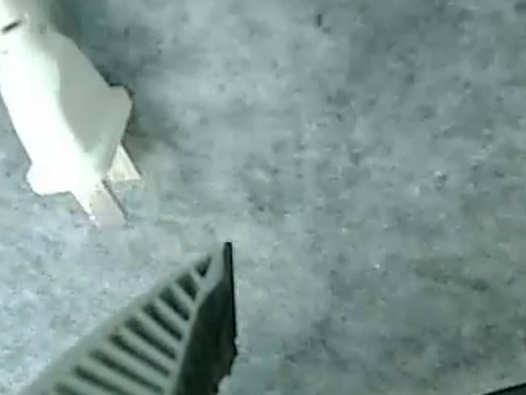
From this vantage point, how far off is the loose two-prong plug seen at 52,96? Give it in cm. 11.8
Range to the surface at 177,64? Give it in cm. 13.2
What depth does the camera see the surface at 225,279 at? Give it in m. 0.114
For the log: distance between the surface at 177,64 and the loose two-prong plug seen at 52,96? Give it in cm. 2.4
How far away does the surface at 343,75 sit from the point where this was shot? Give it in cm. 13.0
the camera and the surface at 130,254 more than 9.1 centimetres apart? yes
